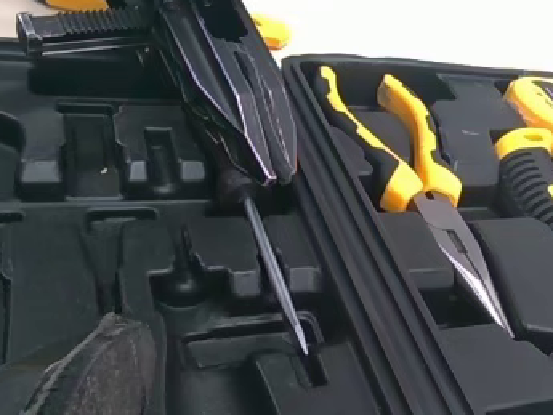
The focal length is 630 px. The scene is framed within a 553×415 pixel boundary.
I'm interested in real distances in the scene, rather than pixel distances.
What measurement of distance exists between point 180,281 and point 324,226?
0.178 feet

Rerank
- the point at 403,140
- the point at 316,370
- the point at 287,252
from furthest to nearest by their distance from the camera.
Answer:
the point at 403,140 > the point at 287,252 > the point at 316,370

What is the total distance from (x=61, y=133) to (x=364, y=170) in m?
0.118

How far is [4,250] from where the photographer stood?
0.203 meters

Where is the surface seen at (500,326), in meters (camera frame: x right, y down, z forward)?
(0.075, 0.039, 0.201)

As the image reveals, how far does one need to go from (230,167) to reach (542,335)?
12.6 centimetres

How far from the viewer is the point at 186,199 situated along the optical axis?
0.244 metres

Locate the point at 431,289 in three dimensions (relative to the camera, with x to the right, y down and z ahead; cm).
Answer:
(5.5, 2.9, 21.7)

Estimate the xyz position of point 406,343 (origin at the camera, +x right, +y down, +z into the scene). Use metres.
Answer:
(0.040, 0.042, 0.189)

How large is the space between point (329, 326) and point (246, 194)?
0.202 ft

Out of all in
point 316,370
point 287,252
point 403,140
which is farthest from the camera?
point 403,140

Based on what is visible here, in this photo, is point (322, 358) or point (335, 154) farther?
point (335, 154)

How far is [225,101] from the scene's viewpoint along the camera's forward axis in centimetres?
22.8

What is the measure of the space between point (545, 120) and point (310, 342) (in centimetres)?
18.5

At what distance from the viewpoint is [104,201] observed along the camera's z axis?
0.238 metres

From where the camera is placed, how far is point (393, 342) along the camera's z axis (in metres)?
0.189

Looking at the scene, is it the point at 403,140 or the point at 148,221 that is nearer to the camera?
the point at 148,221

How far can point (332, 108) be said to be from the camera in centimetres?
28.4

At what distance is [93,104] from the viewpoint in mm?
277

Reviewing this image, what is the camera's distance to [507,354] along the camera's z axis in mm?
192

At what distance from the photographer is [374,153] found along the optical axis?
26.2 cm

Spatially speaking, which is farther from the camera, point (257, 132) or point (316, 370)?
point (257, 132)

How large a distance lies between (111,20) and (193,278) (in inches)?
4.74
